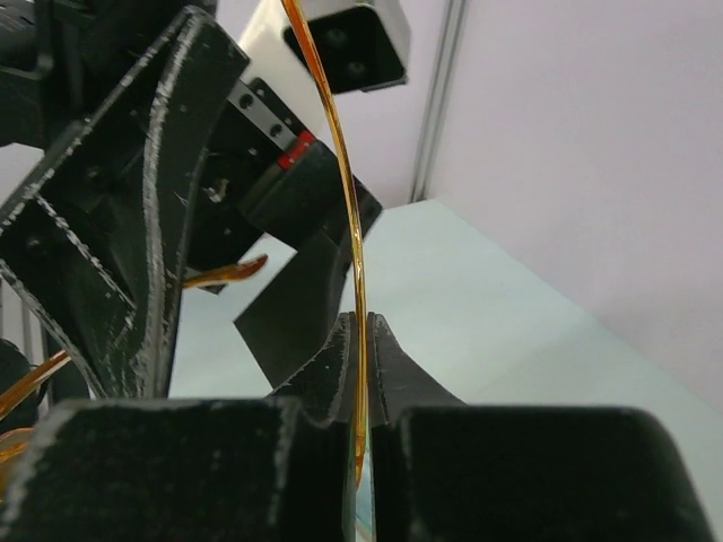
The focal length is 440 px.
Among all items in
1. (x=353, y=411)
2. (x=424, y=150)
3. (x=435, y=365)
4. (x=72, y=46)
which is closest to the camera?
(x=353, y=411)

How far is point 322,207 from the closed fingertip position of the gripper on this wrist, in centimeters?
9.4

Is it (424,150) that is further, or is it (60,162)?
(424,150)

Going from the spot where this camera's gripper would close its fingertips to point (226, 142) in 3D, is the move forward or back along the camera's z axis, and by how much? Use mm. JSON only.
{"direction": "forward", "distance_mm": 40}

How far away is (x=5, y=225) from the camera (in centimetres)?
13.6

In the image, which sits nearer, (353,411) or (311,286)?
(353,411)

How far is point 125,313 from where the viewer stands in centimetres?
12.8

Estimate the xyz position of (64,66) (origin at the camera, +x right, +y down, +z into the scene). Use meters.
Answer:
(-0.137, -0.094, 0.198)

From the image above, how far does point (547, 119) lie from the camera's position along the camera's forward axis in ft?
2.297

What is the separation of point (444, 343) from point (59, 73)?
1.757ft

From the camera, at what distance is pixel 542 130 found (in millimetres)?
712

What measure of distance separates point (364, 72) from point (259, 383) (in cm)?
43.9

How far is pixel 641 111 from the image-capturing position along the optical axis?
0.582m

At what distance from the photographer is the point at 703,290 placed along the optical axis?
0.571 metres

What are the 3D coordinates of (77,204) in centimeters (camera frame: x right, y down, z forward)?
(-9.6, -2.3, 14.5)

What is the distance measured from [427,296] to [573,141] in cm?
32.6

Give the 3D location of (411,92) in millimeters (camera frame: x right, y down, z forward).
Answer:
(88, -353, 856)

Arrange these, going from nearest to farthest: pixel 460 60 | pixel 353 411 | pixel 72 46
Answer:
pixel 353 411 < pixel 72 46 < pixel 460 60

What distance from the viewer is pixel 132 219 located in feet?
0.456

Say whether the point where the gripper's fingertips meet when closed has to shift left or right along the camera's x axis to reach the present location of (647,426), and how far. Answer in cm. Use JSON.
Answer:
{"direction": "right", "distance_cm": 2.3}

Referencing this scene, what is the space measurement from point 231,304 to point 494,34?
62.0cm

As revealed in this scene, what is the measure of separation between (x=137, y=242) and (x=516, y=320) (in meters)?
0.631

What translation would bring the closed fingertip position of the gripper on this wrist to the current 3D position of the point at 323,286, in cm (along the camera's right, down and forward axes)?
(-1.9, -1.1, 6.3)

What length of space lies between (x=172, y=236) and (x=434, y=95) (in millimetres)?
835

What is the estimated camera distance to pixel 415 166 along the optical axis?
0.970 m

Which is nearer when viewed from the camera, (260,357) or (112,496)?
(112,496)

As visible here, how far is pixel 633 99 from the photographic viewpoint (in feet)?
1.925
